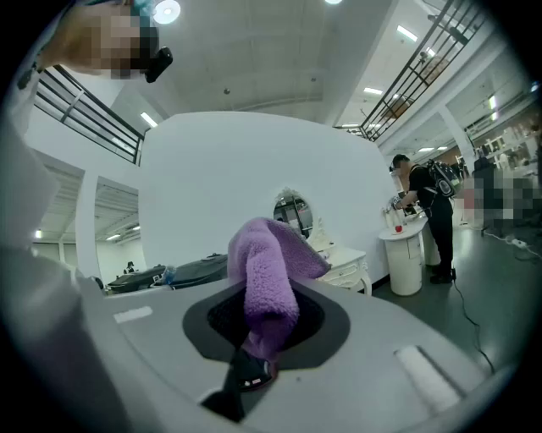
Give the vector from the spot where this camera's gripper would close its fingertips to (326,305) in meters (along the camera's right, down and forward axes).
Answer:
(0.038, -0.002, -0.049)

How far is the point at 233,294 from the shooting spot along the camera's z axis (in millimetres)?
68

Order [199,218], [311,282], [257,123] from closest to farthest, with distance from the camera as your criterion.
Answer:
[311,282] < [199,218] < [257,123]

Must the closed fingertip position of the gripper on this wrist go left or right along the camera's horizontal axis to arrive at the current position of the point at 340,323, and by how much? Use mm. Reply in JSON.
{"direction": "right", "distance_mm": 38}

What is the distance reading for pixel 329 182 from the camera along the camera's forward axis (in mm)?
1527

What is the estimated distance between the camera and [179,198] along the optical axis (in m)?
1.420

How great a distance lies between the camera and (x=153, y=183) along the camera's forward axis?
1.425m

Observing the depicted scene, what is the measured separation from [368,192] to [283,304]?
2015 mm

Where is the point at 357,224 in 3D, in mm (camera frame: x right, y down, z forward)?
(1114, 153, 1449)

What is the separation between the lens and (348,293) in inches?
2.59

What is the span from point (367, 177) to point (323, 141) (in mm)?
808

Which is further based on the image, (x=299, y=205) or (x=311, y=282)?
(x=299, y=205)

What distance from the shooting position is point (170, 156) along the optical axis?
150.9 centimetres

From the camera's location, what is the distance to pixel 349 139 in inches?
65.14

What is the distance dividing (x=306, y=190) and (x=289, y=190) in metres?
0.223

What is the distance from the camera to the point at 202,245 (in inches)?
52.65

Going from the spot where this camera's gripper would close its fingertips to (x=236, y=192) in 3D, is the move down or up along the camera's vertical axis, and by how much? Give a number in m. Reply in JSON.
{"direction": "up", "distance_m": 0.292}

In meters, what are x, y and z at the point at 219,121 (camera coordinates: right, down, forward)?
(-0.782, -1.409, 1.653)

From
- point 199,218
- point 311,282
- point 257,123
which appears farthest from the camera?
point 257,123

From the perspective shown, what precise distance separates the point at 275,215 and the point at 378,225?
143.9cm

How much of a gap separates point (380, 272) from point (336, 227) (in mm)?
985

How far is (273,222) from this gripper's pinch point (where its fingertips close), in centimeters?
4.6

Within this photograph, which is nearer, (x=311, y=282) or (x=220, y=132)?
(x=311, y=282)

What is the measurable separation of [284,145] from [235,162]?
695 mm

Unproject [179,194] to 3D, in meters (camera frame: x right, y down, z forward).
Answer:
(-1.166, -0.226, 1.426)

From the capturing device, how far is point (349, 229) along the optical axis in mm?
1438
